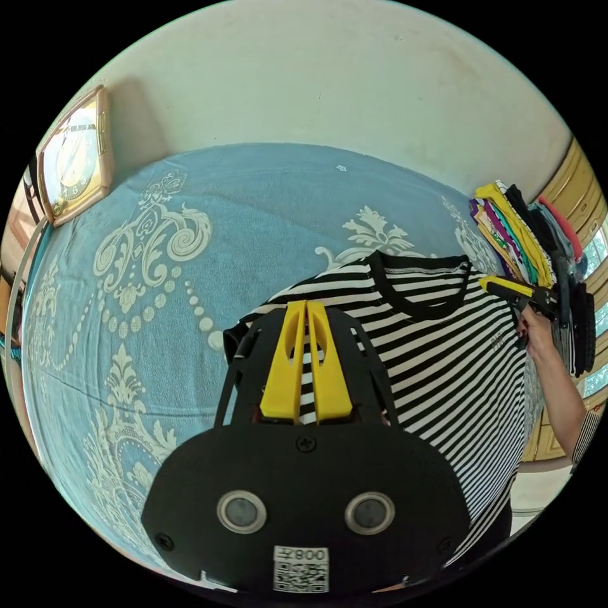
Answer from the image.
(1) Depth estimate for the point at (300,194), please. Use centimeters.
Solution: 28.7 centimeters
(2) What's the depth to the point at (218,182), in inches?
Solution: 10.8 inches
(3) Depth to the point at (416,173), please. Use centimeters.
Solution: 46.3 centimeters
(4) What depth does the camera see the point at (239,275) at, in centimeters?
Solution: 21.6 centimeters
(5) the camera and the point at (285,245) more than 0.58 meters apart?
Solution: No
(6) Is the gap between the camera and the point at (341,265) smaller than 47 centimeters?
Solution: Yes
